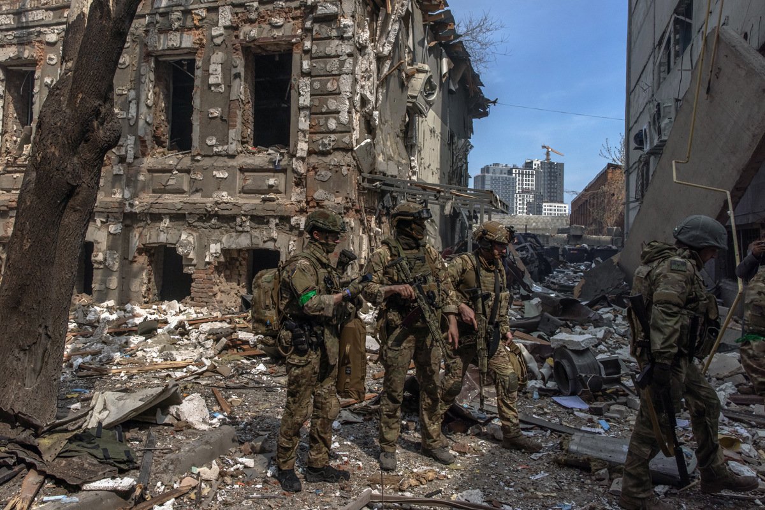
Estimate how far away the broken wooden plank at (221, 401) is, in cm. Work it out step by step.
Edges: (212, 388), (230, 413)
Real size: about 33.1 cm
Size in the image = sqrt((230 - 212)^2 + (413 - 388)^2) = 31 px
Focal length: about 540 px
Depth = focal length * real size / size in the image = 540 * 33.1 / 31 = 576.6 cm
